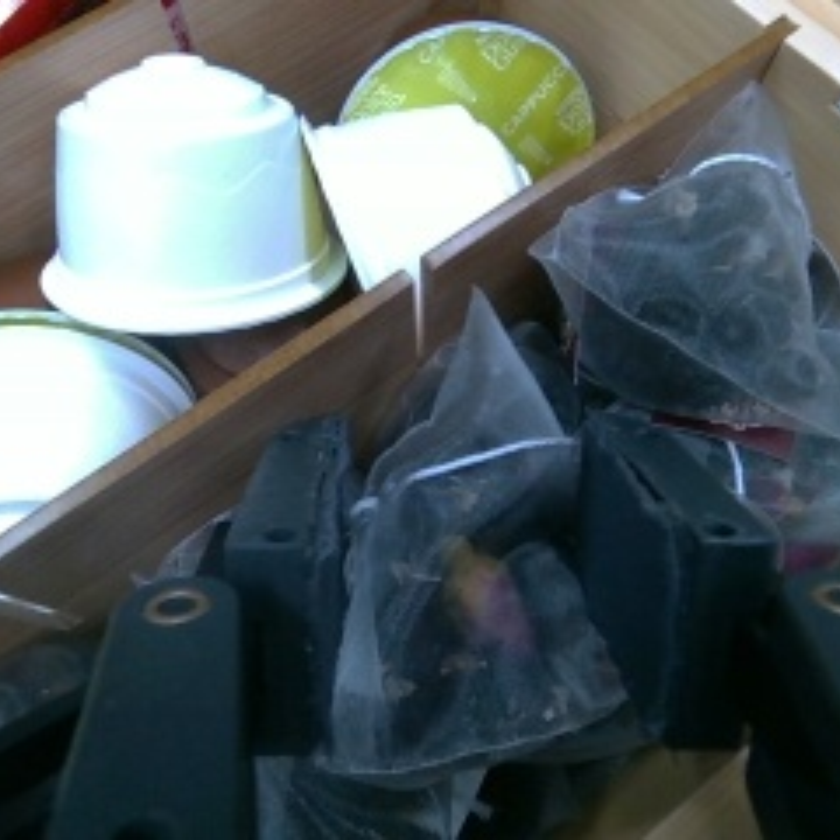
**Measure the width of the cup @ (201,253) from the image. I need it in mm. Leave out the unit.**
40

